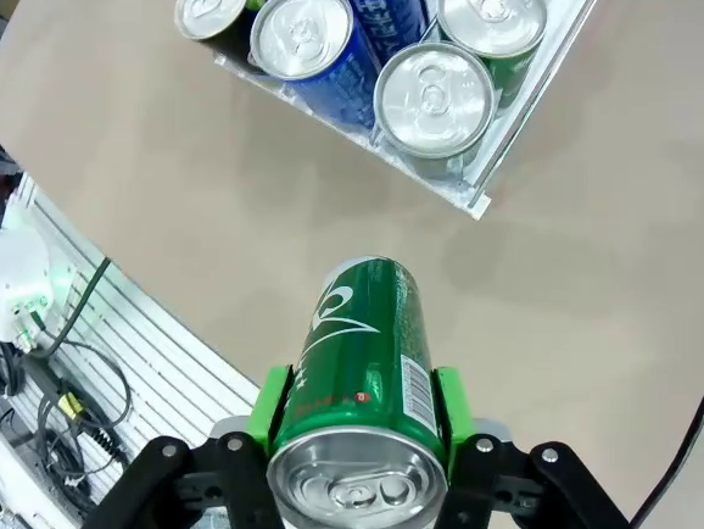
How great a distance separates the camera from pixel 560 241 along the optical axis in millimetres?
303

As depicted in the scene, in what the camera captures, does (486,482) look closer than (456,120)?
Yes

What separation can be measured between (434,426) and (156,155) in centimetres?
37.0

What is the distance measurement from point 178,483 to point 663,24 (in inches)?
16.80

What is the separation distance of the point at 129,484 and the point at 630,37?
40.6 centimetres

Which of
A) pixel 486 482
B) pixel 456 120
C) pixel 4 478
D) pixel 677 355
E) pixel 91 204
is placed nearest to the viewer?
pixel 486 482

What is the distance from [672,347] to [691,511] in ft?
0.625

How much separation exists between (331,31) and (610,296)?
0.891ft

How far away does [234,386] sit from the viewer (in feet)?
1.755

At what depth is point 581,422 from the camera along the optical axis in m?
0.311

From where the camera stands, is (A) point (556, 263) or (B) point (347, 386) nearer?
(B) point (347, 386)

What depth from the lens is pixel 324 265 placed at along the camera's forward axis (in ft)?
1.145

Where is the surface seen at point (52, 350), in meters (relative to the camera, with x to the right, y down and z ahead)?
(-0.448, 0.128, 0.543)

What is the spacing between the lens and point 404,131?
0.186m

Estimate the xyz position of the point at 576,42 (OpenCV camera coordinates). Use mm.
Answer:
(175, -174, 281)

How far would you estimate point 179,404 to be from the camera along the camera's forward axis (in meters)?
0.558

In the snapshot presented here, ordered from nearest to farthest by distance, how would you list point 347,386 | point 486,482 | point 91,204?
point 486,482, point 347,386, point 91,204

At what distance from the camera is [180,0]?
0.726 feet

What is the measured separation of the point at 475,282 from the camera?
1.056ft

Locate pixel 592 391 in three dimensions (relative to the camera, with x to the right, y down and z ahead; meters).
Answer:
(0.193, 0.102, 0.306)

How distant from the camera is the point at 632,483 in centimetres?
30.2

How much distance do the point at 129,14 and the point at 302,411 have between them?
46.7 cm
